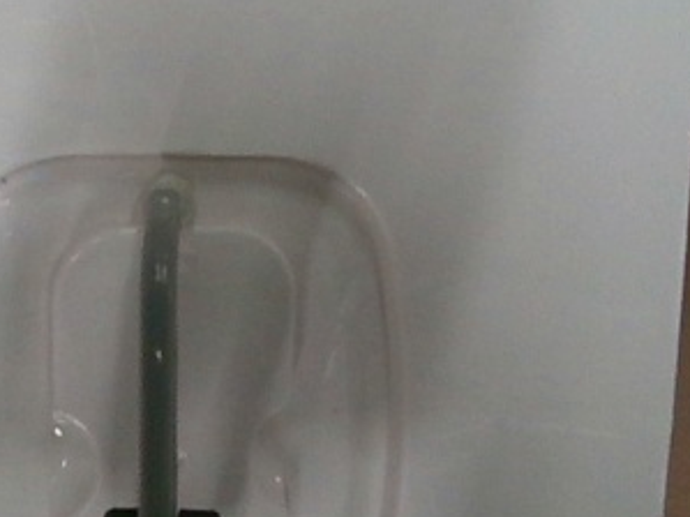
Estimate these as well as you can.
Seen from the camera, pixel 236,416 lies at a depth of 213 mm.
Seen from the camera, pixel 439,158 lies at a depth of 223 mm.
Seen from the camera, pixel 379,324 lies at a depth of 224 mm.
Seen from the camera, pixel 361,86 lies at a depth of 213 mm.
